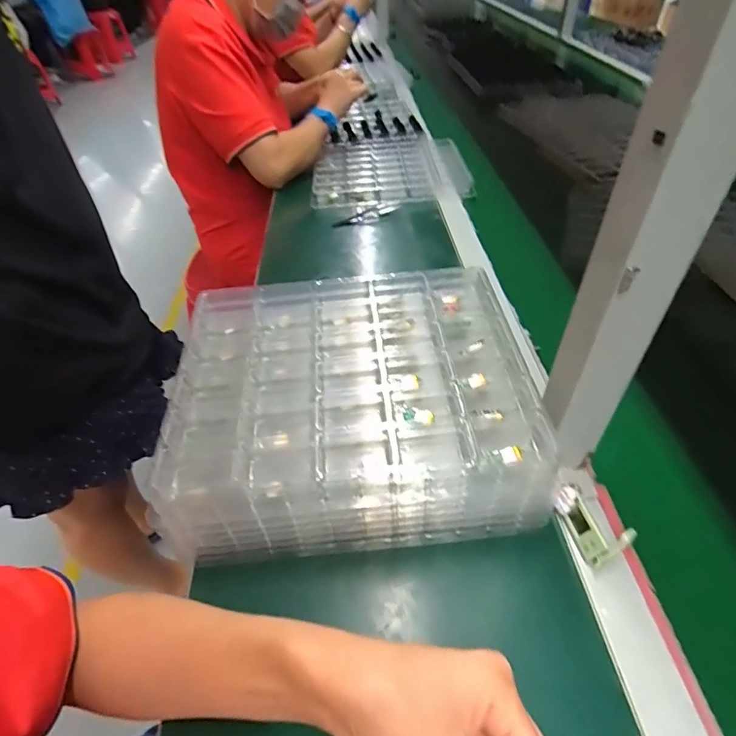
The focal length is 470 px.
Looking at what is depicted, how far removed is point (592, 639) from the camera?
0.342m

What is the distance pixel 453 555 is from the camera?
39.3 cm

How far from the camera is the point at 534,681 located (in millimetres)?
349

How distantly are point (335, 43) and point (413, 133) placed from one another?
53.2 cm

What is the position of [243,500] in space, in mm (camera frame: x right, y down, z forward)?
(-87, 93, 328)

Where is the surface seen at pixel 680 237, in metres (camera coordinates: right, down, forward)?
(0.177, -0.074, 0.265)

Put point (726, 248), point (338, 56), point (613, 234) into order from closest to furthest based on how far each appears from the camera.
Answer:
point (613, 234) < point (726, 248) < point (338, 56)

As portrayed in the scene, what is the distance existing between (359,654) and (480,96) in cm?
130.6

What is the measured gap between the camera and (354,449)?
365 mm

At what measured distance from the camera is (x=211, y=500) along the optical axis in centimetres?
33.2

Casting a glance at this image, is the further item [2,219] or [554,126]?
[554,126]

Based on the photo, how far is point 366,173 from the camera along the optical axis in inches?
34.46

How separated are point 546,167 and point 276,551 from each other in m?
1.182

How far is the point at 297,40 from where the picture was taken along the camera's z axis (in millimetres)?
1224

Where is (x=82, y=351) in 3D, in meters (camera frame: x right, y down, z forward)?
(-0.353, -0.020, 0.579)

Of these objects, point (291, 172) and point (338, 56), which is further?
point (338, 56)

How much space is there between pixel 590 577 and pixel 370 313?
0.291m

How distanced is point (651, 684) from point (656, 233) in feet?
0.952

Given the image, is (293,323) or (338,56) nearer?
(293,323)

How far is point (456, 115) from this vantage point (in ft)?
3.972

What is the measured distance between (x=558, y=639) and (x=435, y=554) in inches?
4.24

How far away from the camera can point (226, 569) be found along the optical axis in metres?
0.379

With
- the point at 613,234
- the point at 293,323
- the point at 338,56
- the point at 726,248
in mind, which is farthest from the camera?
the point at 338,56
